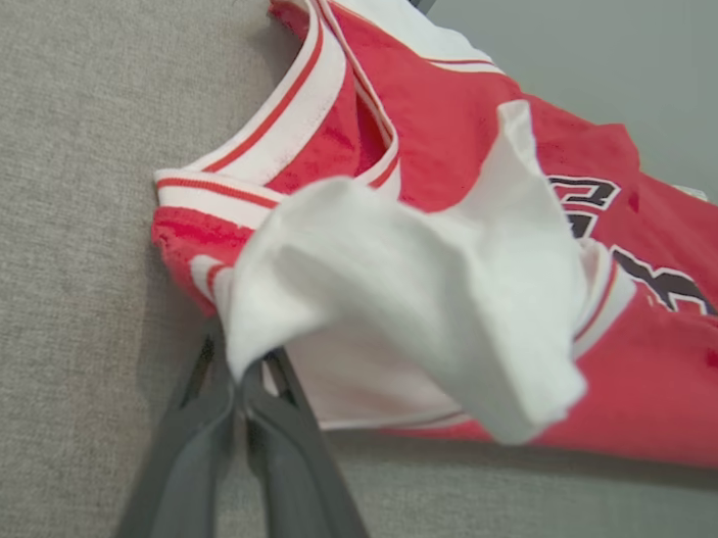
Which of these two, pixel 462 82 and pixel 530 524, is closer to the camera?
pixel 530 524

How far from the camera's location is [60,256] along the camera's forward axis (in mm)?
129

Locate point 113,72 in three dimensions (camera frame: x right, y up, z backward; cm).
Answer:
(-9.3, 7.6, -18.0)

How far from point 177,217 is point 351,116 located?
0.322 feet

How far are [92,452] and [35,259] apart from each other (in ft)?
0.184

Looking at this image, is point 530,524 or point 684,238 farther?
point 684,238

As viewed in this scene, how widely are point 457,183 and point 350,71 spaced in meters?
0.070

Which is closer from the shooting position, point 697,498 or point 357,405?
point 357,405

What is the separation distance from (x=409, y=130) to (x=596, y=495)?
0.171 m

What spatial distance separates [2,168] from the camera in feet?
0.435

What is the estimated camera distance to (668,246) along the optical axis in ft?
1.066

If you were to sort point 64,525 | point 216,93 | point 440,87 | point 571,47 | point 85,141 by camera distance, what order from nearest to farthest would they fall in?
point 64,525
point 85,141
point 216,93
point 440,87
point 571,47

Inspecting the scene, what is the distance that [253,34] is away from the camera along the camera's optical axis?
25.1cm

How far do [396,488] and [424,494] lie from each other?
0.010 m

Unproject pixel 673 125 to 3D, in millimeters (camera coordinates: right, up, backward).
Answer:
(542, 251, -1001)

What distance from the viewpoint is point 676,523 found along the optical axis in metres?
0.221

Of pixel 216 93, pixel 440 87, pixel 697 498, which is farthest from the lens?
pixel 440 87

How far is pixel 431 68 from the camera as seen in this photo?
0.984ft

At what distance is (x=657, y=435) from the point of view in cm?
20.3

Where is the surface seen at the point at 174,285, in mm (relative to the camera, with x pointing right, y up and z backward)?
(-55, -5, -145)

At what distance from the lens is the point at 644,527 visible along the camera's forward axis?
20.9 centimetres

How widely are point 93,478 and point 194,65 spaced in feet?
0.564

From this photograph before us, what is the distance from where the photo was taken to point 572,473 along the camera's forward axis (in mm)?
201
